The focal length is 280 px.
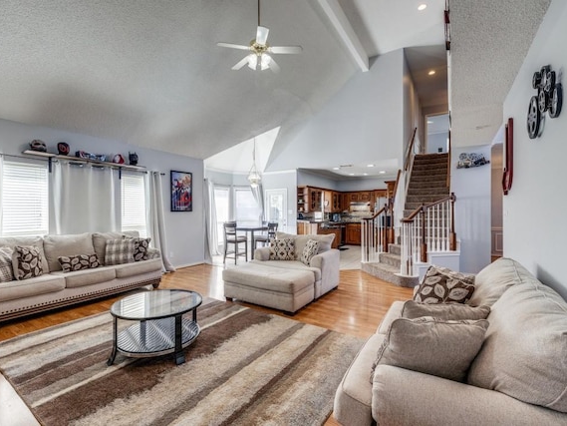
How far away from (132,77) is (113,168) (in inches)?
70.8

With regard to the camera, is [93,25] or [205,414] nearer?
[205,414]

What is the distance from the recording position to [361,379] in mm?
1366

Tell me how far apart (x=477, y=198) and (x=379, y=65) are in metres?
3.91

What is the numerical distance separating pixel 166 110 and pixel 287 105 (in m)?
2.83

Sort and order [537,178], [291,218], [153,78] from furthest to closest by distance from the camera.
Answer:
[291,218], [153,78], [537,178]

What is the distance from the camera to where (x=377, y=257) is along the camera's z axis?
237 inches

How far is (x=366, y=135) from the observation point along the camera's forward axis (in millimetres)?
7191

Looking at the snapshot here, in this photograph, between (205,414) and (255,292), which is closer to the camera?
(205,414)

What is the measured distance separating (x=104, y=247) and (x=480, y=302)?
15.7ft

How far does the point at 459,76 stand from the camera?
8.29 feet

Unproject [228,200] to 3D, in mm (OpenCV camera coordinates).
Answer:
(-1694, -397, 8610)

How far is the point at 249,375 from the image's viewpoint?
2.18 m

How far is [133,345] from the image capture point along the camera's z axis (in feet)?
7.77

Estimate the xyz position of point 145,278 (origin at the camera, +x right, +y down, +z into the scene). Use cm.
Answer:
(-220, 105, 443)

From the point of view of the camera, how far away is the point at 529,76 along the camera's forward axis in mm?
2187

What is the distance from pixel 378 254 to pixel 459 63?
417 centimetres

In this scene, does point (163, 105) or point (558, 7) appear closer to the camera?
point (558, 7)

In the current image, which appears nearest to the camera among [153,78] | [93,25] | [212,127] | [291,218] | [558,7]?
[558,7]

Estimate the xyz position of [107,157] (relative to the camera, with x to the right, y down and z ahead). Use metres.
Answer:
(-3.13, -0.99, 4.89)

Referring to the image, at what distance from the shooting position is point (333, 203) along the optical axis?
10.4 metres

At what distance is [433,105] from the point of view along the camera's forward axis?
9.84 m

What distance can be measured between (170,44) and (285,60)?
2.29 meters
